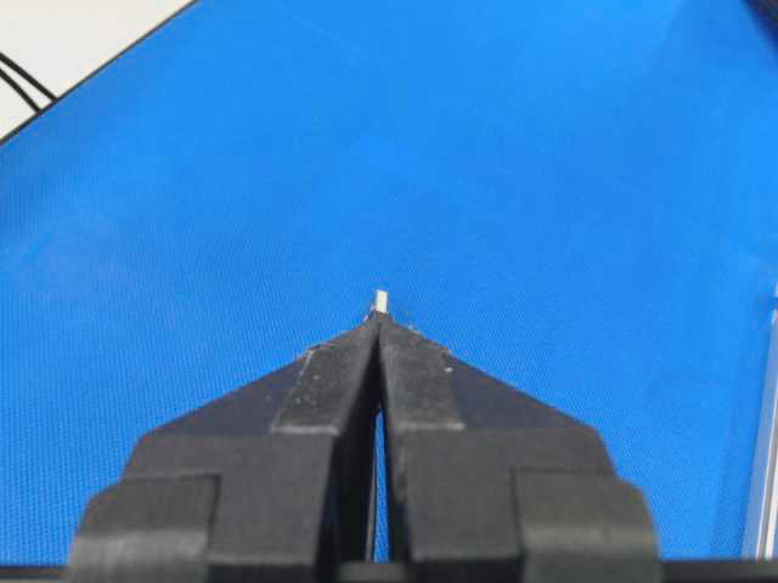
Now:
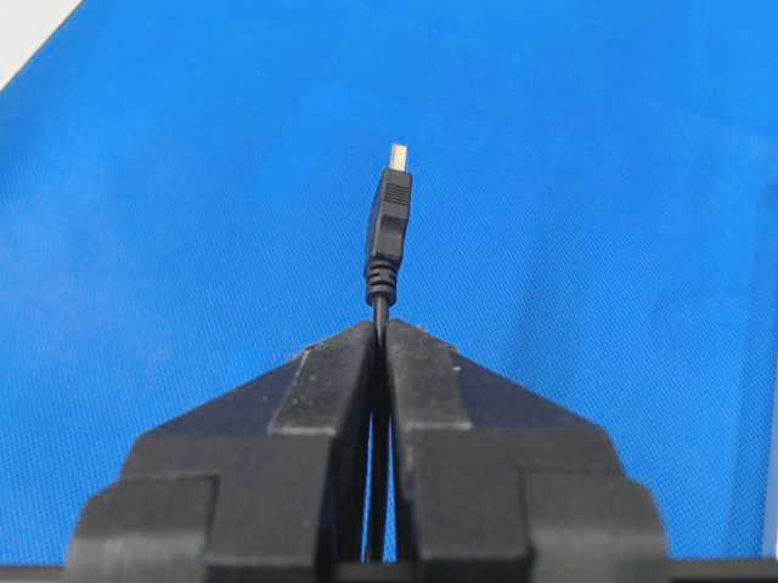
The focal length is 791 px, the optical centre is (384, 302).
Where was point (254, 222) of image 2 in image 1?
[295, 246]
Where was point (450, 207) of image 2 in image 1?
[475, 265]
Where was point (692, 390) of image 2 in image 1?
[680, 461]
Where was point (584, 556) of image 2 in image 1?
on the gripper
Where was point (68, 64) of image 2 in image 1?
[136, 77]
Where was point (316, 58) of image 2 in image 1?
[365, 116]
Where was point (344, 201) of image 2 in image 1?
[379, 242]
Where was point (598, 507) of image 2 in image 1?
on the gripper
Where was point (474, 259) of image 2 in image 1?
[493, 313]
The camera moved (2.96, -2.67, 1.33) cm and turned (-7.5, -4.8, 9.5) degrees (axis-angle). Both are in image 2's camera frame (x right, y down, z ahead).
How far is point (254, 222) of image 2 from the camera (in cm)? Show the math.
Match in image 1: (295, 246)
Lens distortion: small
With the camera's turn undone = (295, 246) rotated by (7.5, 4.8, -9.5) degrees = (344, 152)
Disparity in x = 344 - 254 = 90 px
Pixels from centre = 344 - 384 = -40 px
Depth = (focal length * move right - pixels from centre * move ahead) / disparity = (791 * 2.96 - (-40) * 1.33) / 90 = (2341.36 - (-53.2)) / 90 = 2394.56 / 90 = 26.6 cm
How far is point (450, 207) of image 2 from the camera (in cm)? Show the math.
Match in image 1: (475, 265)
Lens distortion: small
With the camera's turn undone = (475, 265) rotated by (7.5, 4.8, -9.5) degrees = (528, 139)
Disparity in x = 528 - 450 = 78 px
Pixels from centre = 528 - 384 = 144 px
Depth = (focal length * move right - pixels from centre * move ahead) / disparity = (791 * 2.96 - 144 * 1.33) / 78 = (2341.36 - 191.52) / 78 = 2149.84 / 78 = 27.6 cm
